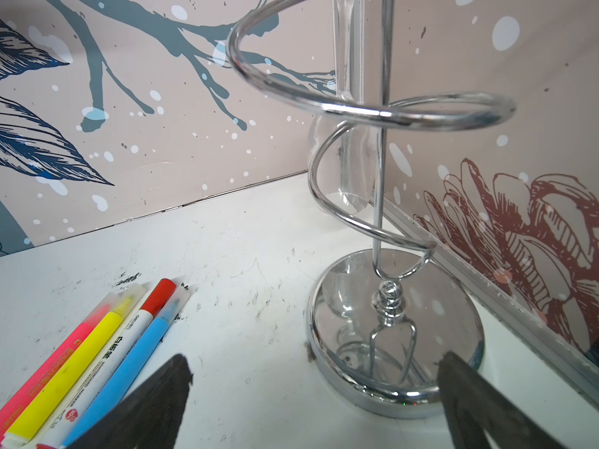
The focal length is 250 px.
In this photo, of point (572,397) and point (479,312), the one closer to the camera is point (572,397).
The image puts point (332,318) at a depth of 0.222m.
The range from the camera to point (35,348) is 0.260m.
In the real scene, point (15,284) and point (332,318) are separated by 0.403m, point to point.
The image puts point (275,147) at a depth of 0.491m.
